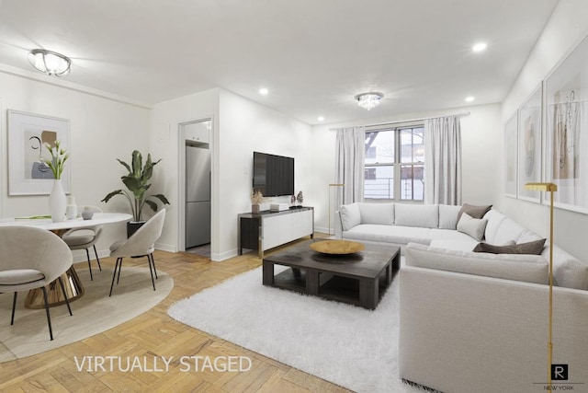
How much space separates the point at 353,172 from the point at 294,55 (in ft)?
10.9

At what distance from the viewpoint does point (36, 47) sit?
2.79 m

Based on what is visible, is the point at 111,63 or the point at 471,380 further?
the point at 111,63

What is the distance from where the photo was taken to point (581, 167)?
1.66m

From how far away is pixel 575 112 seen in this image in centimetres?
174

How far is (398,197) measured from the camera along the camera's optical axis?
18.5ft

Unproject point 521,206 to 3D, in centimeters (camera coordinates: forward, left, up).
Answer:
(314, -261, -12)

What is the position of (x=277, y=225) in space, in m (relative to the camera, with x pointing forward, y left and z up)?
(4.59, 0.27, -0.48)

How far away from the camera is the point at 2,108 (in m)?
3.20

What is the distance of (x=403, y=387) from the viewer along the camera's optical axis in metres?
1.45

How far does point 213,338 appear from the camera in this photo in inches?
77.8

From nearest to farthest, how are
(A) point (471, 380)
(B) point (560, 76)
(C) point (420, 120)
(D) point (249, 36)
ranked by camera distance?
(A) point (471, 380) < (B) point (560, 76) < (D) point (249, 36) < (C) point (420, 120)

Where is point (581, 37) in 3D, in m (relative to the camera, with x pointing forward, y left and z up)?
(1.69, -1.77, 0.98)

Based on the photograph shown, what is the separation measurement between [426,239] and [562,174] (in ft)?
6.39

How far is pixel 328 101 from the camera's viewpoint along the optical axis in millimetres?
4625

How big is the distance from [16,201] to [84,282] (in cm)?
140

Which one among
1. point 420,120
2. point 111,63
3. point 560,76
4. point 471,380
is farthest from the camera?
point 420,120

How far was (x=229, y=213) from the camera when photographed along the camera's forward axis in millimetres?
4184

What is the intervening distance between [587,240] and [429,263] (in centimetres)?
100

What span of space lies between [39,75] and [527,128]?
226 inches

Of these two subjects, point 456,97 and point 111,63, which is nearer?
point 111,63

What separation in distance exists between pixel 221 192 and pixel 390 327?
284 centimetres

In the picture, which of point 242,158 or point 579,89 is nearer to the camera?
point 579,89
